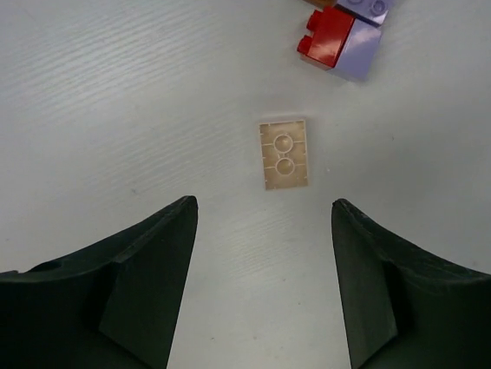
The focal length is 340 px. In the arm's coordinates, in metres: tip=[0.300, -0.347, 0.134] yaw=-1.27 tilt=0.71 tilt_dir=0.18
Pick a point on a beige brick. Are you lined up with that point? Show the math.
Beige brick: at (284, 153)
Where the gripper would land if lowered vertically: (253, 164)
Offset right in the picture ≈ 0.020 m
Offset up in the picture ≈ 0.011 m
Picture right, in the arm's axes = (cos(yaw), sin(yaw)) = (cos(-1.27), sin(-1.27)) = (0.296, -0.955)
Picture up, in the arm's axes = (-sin(yaw), cos(yaw)) = (0.955, 0.296)
Move = offset right · picture right + offset up · picture up = 0.020 · (0.296, -0.955) + 0.011 · (0.955, 0.296) = (0.016, -0.016) m
Goal = tip + move = (0.300, -0.347) + (0.016, -0.016) = (0.316, -0.363) m
Distance to move = √(0.016² + (-0.016)²) = 0.023 m
Lined up (within 0.02 m)? 0.023 ≥ 0.02, so no
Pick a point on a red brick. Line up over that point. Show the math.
Red brick: at (325, 36)
Where the gripper would land if lowered vertically: (253, 164)
Offset right in the picture ≈ 0.043 m
Offset up in the picture ≈ 0.084 m
Picture right, in the arm's axes = (cos(yaw), sin(yaw)) = (cos(-1.27), sin(-1.27)) = (0.296, -0.955)
Picture up, in the arm's axes = (-sin(yaw), cos(yaw)) = (0.955, 0.296)
Move = offset right · picture right + offset up · picture up = 0.043 · (0.296, -0.955) + 0.084 · (0.955, 0.296) = (0.093, -0.016) m
Goal = tip + move = (0.300, -0.347) + (0.093, -0.016) = (0.393, -0.363) m
Distance to move = √(0.093² + (-0.016)²) = 0.094 m
Lined up to begin with (within 0.02 m)? 0.094 ≥ 0.02, so no
